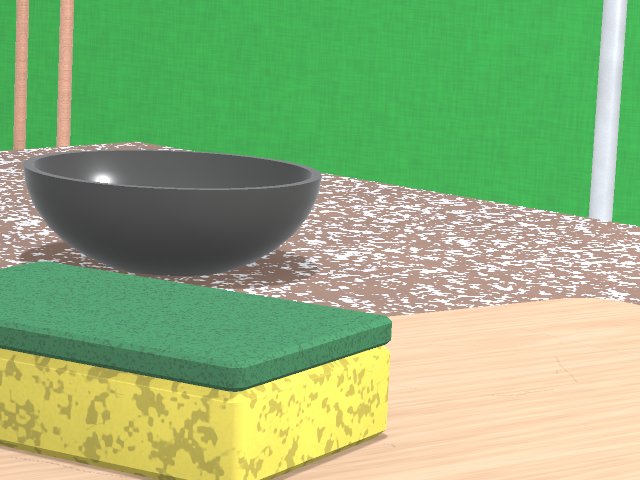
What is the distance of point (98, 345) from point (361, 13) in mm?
2953

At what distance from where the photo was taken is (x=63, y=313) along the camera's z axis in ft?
1.476

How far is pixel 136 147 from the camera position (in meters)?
0.972

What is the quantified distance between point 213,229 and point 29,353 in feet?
0.645

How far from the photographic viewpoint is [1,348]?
44.1cm

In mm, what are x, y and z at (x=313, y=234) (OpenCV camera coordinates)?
(-2, -2, 746)

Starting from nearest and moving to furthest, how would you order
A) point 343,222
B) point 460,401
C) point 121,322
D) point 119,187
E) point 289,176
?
point 121,322, point 460,401, point 119,187, point 289,176, point 343,222

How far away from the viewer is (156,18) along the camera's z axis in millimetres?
3516

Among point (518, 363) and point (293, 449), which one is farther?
point (518, 363)

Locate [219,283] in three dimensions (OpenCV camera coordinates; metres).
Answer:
(-0.031, 0.013, 0.644)

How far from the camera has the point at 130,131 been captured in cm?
356.5

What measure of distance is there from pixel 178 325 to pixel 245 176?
0.265 m

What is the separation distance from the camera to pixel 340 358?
1.461ft

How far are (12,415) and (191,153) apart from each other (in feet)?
0.919

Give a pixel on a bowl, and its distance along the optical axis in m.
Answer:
(167, 214), 0.624 m

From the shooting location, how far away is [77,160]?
0.696 metres

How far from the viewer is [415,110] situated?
3.333m

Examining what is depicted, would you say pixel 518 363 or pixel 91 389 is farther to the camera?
pixel 518 363
